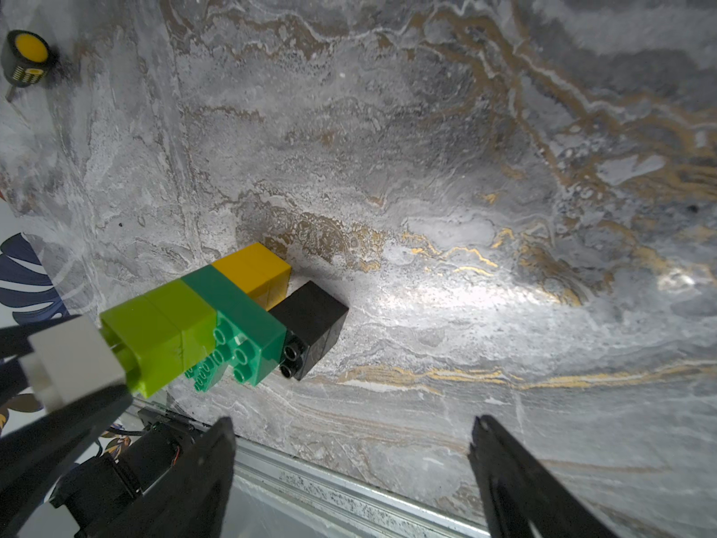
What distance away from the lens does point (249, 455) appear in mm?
354

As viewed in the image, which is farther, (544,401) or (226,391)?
(226,391)

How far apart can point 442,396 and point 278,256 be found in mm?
129

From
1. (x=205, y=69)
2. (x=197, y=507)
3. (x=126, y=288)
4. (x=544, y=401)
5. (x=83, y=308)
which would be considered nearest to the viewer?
(x=197, y=507)

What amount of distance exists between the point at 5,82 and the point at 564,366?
23.10 inches

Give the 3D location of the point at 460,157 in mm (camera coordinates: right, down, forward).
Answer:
(42, -43, 123)

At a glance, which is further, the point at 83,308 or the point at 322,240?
the point at 83,308

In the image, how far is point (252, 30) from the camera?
5.95 inches

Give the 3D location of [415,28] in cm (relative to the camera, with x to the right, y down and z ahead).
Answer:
(2.2, -8.7, 11.4)

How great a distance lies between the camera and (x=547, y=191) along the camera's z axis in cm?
11.2

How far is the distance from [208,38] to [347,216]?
12.4cm

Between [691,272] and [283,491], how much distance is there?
0.38 metres

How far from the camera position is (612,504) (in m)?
0.14

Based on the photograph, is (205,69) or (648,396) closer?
(648,396)

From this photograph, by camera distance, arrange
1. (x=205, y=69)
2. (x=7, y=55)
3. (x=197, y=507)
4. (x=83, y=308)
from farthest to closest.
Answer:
(x=83, y=308) > (x=7, y=55) > (x=205, y=69) > (x=197, y=507)

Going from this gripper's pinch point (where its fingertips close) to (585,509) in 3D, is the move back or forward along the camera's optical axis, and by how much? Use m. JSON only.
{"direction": "back", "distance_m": 0.035}

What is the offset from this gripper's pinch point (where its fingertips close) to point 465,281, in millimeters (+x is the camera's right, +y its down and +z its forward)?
(50, -44, 46)

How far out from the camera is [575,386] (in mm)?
133

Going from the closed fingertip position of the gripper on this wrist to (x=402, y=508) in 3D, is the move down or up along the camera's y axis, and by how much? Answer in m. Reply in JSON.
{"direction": "down", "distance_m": 0.122}

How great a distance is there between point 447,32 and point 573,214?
78 millimetres

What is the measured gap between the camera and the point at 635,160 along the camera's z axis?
3.80 inches

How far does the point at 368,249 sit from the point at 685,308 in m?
0.12

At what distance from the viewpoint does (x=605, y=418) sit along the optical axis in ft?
0.43

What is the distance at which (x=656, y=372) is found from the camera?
11.5 cm

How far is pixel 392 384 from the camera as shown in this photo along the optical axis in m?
0.19

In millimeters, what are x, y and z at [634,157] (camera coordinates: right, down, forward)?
(89, -34, 97)

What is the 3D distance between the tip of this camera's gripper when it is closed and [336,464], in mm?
200
